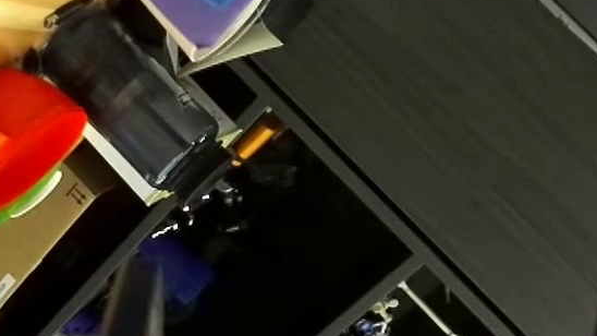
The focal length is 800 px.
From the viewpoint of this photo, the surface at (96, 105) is 77.8cm away.
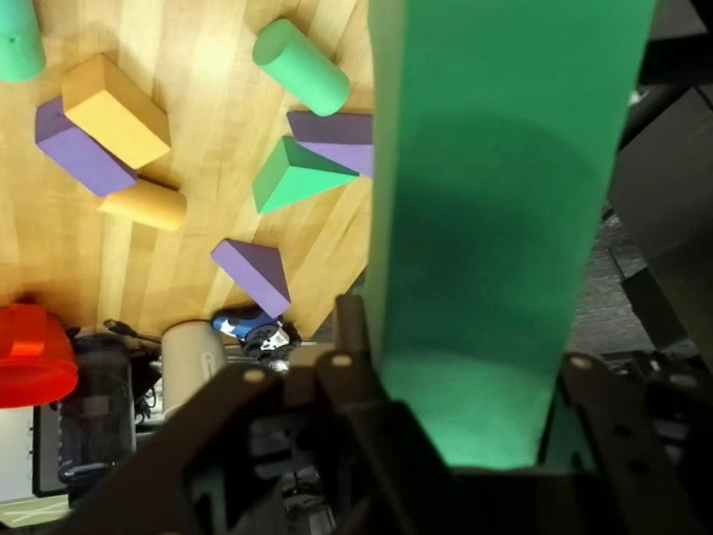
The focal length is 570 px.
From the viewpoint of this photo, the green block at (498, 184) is 10.6cm away.
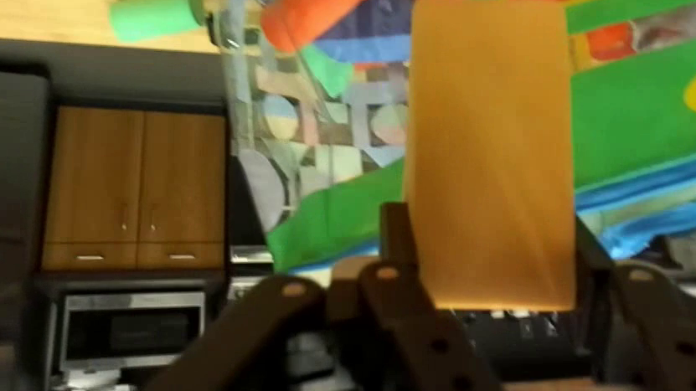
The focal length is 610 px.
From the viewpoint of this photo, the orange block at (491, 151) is 14.5cm away.
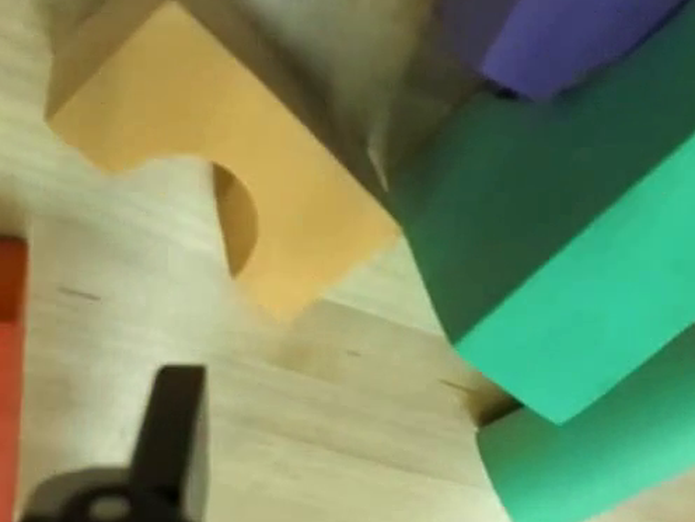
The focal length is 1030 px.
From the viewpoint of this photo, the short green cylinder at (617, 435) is 29.5cm away.
